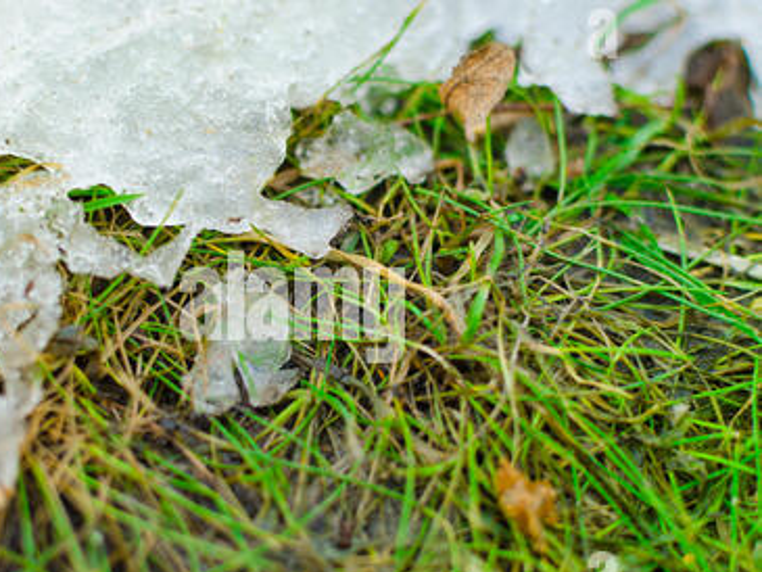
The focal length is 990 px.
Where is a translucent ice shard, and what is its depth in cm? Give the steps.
Location: (364, 153)
Endpoints: (297, 151), (431, 155)
Apparent span = sqrt((431 - 297)^2 + (155 - 151)^2) = 134 px
True span ≈ 6.7 cm
Depth = focal length * true span / apparent span = 990 * 6.7 / 134 = 49.5 cm
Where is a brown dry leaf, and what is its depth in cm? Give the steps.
Location: (479, 86)
Endpoints: (460, 120), (502, 44)
Apparent span = sqrt((502 - 460)^2 + (120 - 44)^2) = 87 px
True span ≈ 4.4 cm
Depth = focal length * true span / apparent span = 990 * 4.4 / 87 = 50.1 cm
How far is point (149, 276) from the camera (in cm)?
44.5
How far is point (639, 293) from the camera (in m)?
0.469
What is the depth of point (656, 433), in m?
0.447
